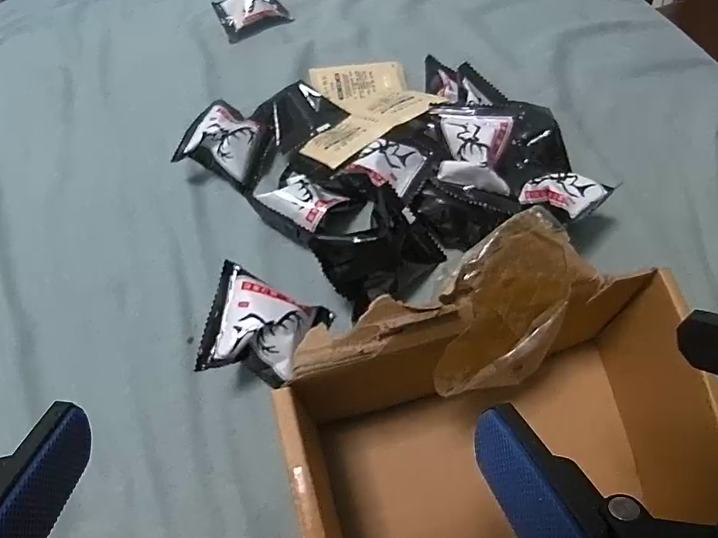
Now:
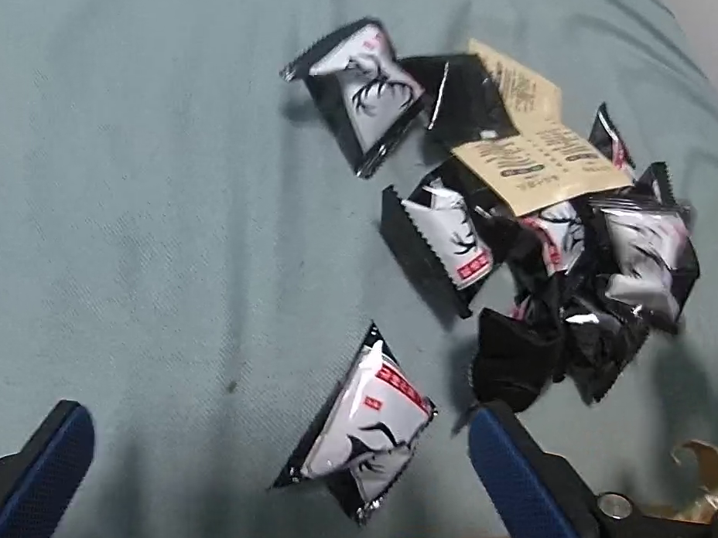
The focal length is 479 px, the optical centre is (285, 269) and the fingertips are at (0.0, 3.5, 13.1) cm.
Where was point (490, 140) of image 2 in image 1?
[326, 130]
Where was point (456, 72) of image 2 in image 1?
[282, 101]
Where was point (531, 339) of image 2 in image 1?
[358, 240]
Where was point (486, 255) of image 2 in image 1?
[325, 201]
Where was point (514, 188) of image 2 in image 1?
[332, 152]
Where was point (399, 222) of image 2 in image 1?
[262, 209]
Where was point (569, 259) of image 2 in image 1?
[402, 174]
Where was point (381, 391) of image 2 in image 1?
[247, 296]
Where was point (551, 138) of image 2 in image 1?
[375, 105]
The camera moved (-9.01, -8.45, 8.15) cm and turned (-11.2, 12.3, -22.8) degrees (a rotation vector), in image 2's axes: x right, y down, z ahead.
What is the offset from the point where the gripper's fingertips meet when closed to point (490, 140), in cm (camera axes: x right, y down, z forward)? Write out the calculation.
Match in image 1: (326, 130)
Lens distortion: too large to triangulate
Estimated depth ≈ 21.5 cm
Right of the camera ≈ 10.2 cm
Down from the camera ≈ -6.4 cm
Offset = (right, down, depth) − fingertips = (10.2, -6.4, 21.5) − (0.0, 3.5, 13.1) = (10.2, -9.9, 8.4) cm
Between the fingers? no
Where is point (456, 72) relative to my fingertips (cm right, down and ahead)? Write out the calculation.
Match in image 1: (282, 101)
Lens distortion: too large to triangulate
Estimated depth ≈ 20.7 cm
Right of the camera ≈ 8.3 cm
Down from the camera ≈ -9.5 cm
Offset = (right, down, depth) − fingertips = (8.3, -9.5, 20.7) − (0.0, 3.5, 13.1) = (8.3, -13.0, 7.6) cm
Between the fingers? no
